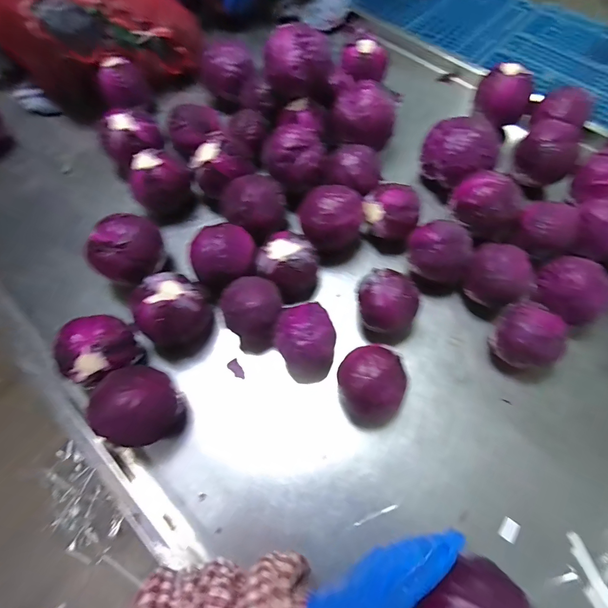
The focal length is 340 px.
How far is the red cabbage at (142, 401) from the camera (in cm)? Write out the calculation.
Edges: (87, 407), (186, 407)
Actual size ≈ 13.1 cm
Apparent size = 186 - 87 = 99 px
Distance = focal length × actual size / apparent size = 340 × 13.1 / 99 = 45.0 cm
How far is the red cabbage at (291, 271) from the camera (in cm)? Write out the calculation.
Edges: (286, 230), (286, 303)
Actual size ≈ 12.1 cm
Apparent size = 303 - 230 = 73 px
Distance = focal length × actual size / apparent size = 340 × 12.1 / 73 = 56.4 cm
